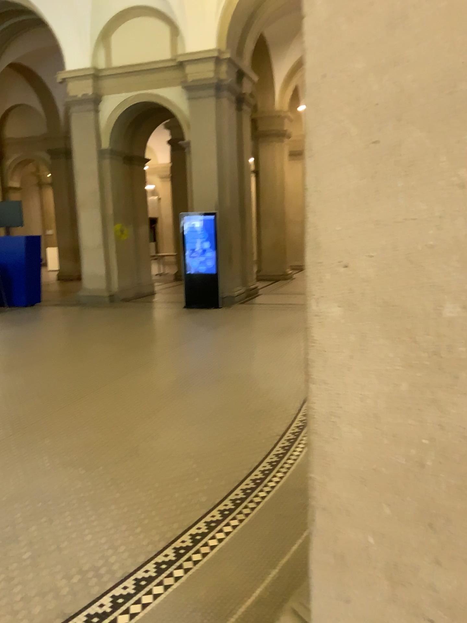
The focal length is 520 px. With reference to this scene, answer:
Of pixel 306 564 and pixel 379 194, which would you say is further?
pixel 306 564

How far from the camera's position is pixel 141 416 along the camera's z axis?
4000 mm

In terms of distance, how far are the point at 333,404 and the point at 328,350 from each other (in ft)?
0.40

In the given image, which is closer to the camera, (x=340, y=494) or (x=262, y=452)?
(x=340, y=494)

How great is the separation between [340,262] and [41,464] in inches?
108

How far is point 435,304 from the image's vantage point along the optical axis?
38.0 inches

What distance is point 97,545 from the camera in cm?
235

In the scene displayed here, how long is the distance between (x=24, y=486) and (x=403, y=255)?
268 cm

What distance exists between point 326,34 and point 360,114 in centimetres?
21

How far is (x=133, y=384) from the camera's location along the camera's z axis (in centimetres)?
475

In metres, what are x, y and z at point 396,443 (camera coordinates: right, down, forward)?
(0.33, 0.28, 1.07)

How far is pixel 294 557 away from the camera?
222 centimetres

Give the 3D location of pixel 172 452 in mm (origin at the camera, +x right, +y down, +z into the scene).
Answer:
(-398, 921, 3328)

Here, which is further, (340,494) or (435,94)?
(340,494)

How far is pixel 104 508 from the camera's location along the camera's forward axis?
266cm

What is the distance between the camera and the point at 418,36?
0.93 metres

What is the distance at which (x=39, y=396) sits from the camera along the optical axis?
4.47 m

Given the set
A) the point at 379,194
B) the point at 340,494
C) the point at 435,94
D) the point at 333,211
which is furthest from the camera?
the point at 340,494

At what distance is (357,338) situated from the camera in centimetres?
110

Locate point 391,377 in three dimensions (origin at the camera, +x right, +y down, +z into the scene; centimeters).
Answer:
(32, 14, 106)

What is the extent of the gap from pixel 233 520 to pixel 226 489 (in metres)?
0.32

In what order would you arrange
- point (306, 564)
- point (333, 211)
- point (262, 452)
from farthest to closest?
point (262, 452) > point (306, 564) > point (333, 211)

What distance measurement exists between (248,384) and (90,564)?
8.66ft
